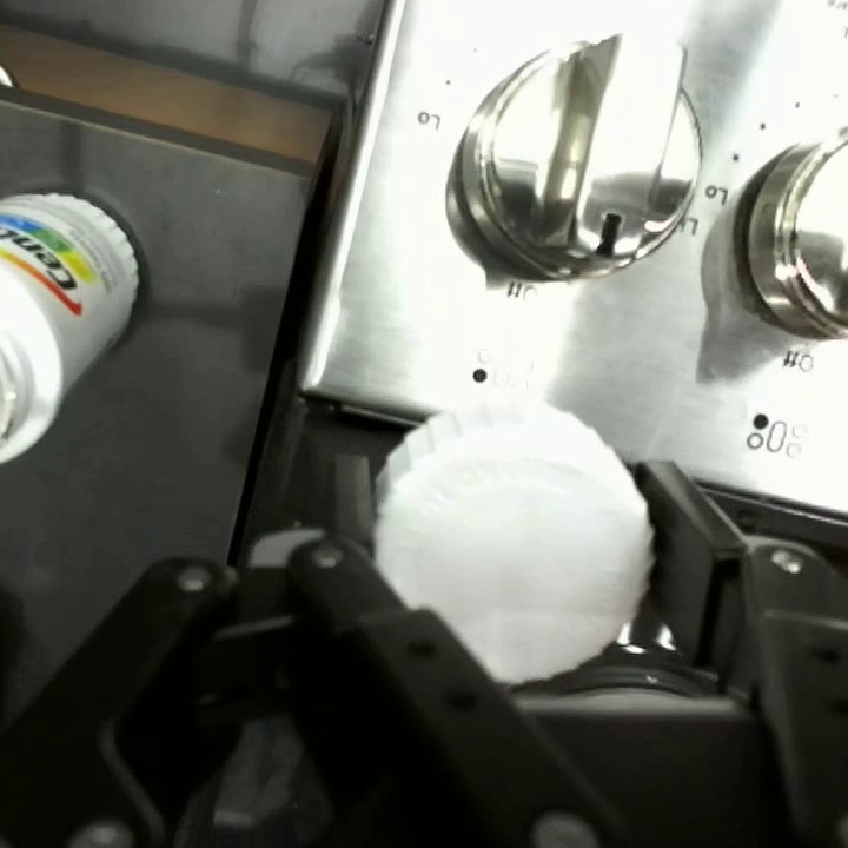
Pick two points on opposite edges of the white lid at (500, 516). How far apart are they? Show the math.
Physical size ≈ 5.4 cm
Endpoints: (407, 437), (625, 623)
Size in the image = √((625 - 407)² + (623 - 437)²) = 287 px
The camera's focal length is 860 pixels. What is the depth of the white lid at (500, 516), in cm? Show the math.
Depth = focal length · physical size / size in the image = 860 · 5.4 / 287 = 16.2 cm
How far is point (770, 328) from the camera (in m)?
0.210
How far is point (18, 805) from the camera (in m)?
0.080
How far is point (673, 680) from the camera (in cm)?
27.4
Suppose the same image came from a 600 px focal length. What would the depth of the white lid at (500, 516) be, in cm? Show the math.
Depth = focal length · physical size / size in the image = 600 · 5.4 / 287 = 11.3 cm
